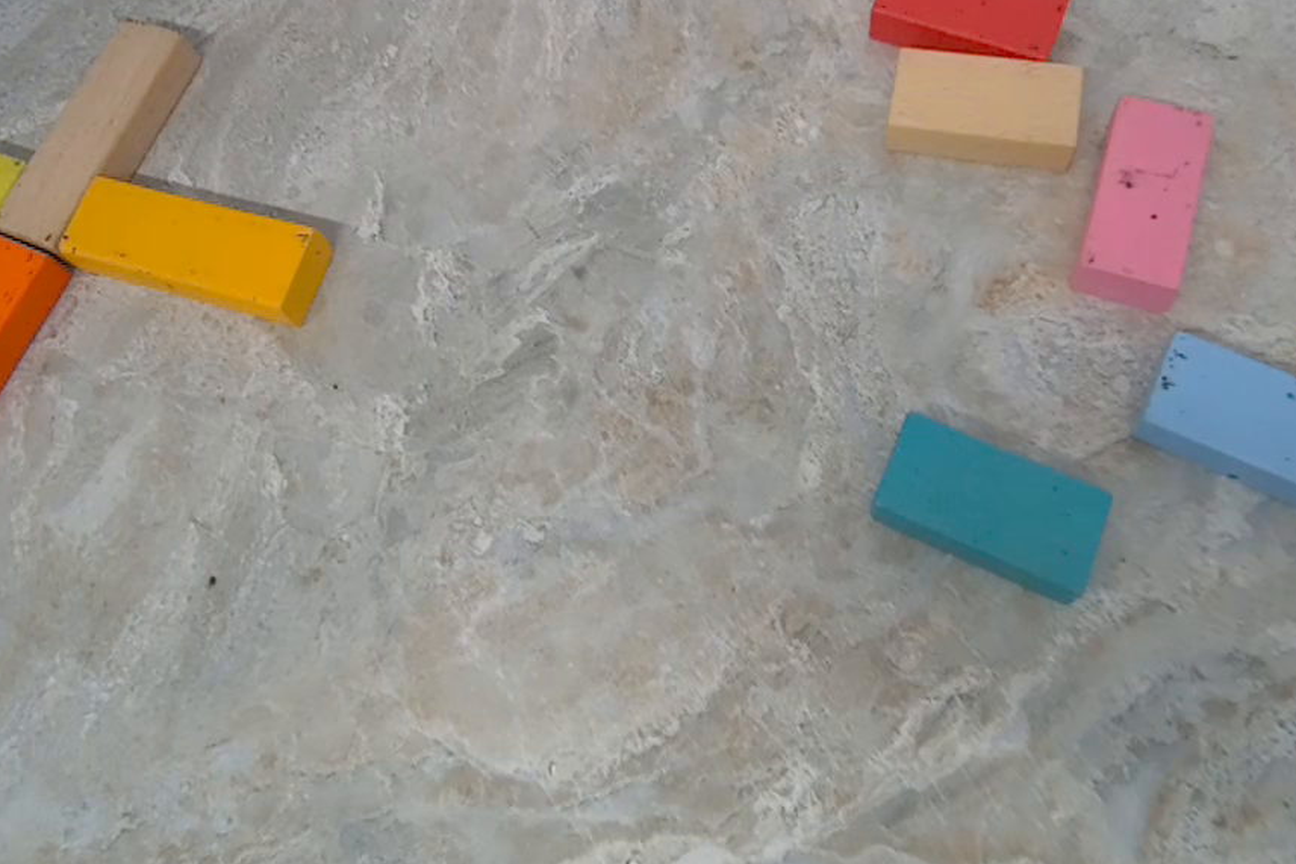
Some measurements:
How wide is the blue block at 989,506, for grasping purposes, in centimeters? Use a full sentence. A grasp on the blue block at 989,506 requires a jaw opening of about 3.1 centimeters.
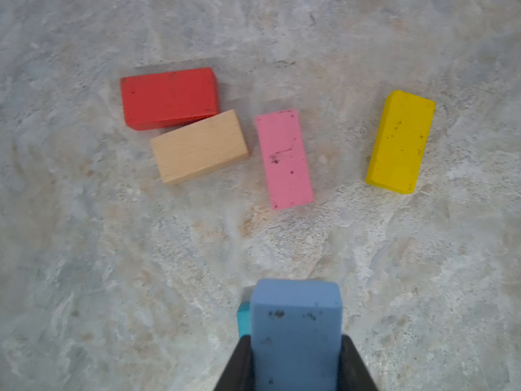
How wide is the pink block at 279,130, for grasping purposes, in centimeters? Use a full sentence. A grasp on the pink block at 279,130 requires a jaw opening of about 2.9 centimeters.
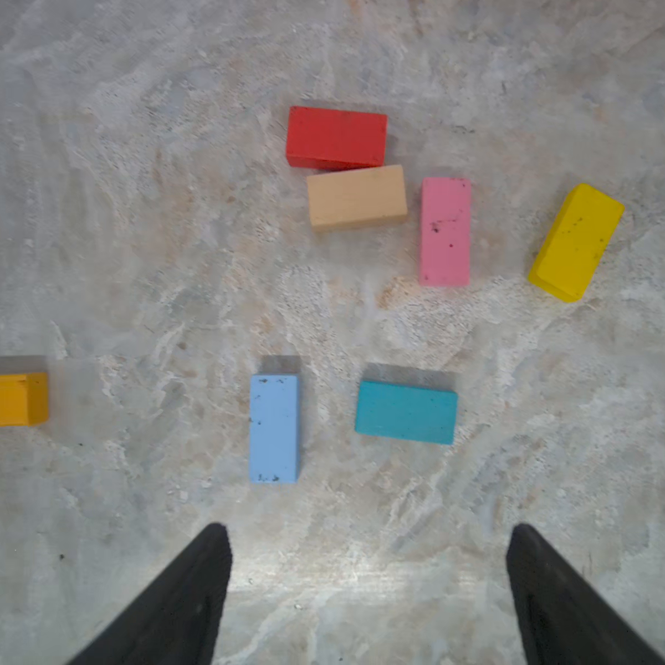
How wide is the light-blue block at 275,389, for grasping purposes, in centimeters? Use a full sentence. A grasp on the light-blue block at 275,389 requires a jaw opening of about 3.0 centimeters.
